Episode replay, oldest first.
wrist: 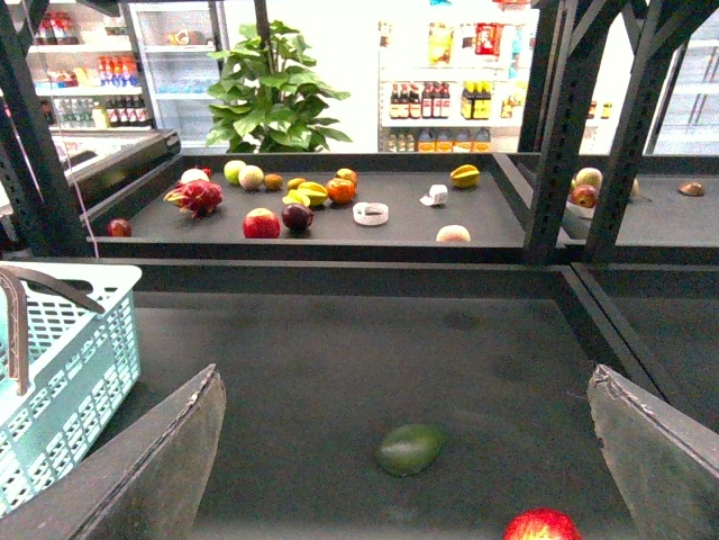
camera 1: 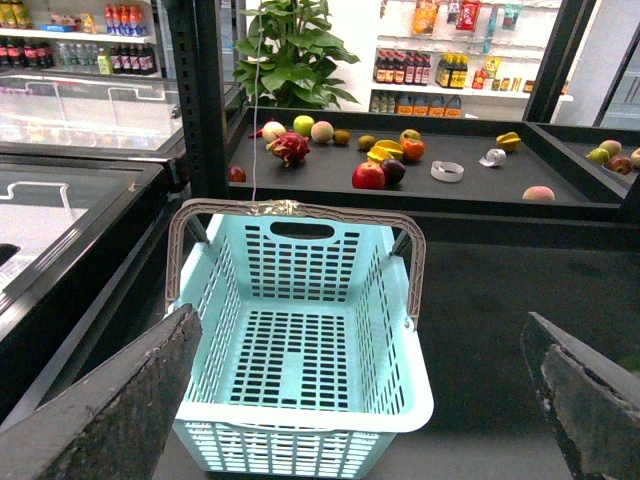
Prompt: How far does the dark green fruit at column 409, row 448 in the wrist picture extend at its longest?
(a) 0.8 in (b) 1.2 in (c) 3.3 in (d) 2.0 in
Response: (c)

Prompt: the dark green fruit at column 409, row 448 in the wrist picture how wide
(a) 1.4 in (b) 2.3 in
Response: (b)

